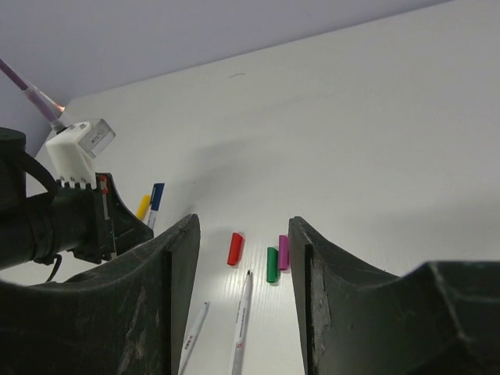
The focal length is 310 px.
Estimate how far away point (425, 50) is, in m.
0.471
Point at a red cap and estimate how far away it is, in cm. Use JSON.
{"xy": [237, 241], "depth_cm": 39.6}
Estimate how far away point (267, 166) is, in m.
0.456
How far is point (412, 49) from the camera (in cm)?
48.2
